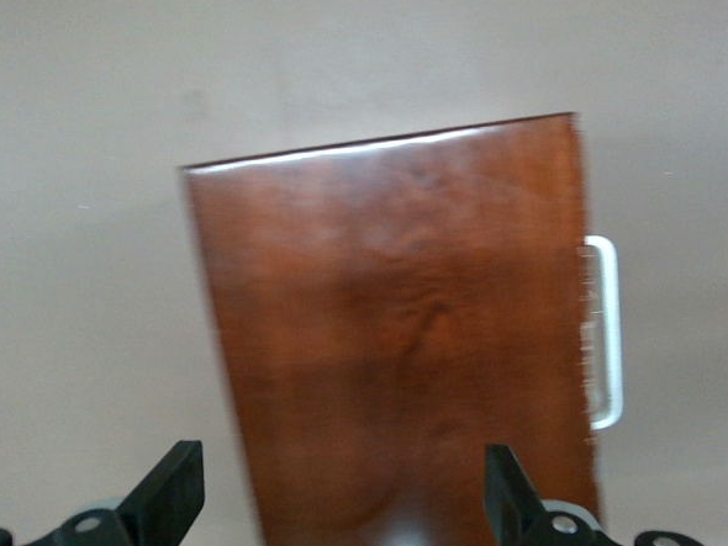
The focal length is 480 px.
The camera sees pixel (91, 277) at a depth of 545 mm.
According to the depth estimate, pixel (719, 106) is 485 mm from the camera.
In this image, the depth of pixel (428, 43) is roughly 484 mm.
